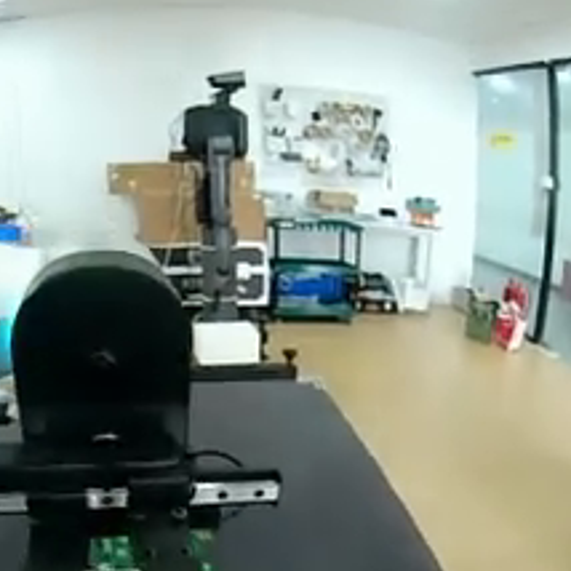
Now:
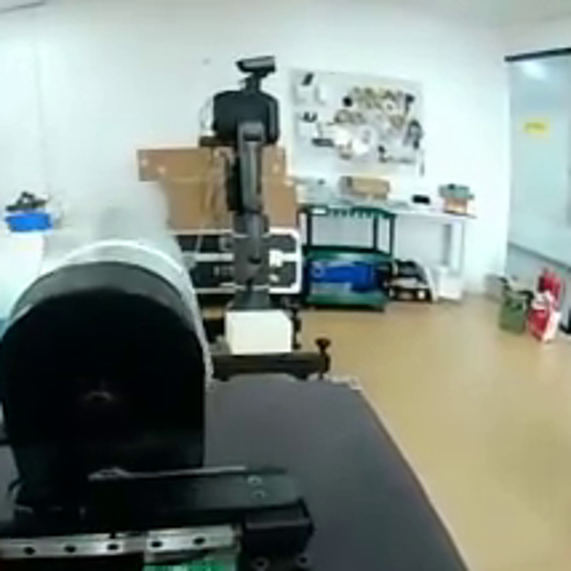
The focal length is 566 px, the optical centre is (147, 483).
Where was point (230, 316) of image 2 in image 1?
[198, 327]
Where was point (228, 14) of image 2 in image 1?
[197, 28]
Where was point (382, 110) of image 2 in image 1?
[350, 125]
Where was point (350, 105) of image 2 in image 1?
[319, 120]
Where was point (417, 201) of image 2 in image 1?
[384, 214]
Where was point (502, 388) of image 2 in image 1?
[468, 395]
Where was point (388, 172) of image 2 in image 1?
[355, 185]
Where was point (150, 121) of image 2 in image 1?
[120, 136]
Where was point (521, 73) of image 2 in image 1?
[489, 87]
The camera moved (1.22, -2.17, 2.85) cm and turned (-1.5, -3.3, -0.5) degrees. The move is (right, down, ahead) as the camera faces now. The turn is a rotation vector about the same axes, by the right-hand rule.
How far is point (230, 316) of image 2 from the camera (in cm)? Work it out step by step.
In image 1: (198, 327)
Lens distortion: too large to triangulate
Depth by eye ≈ 207.6 cm
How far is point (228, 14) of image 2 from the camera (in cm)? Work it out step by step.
In image 1: (197, 28)
Lens distortion: too large to triangulate
Depth by eye ≈ 284.0 cm
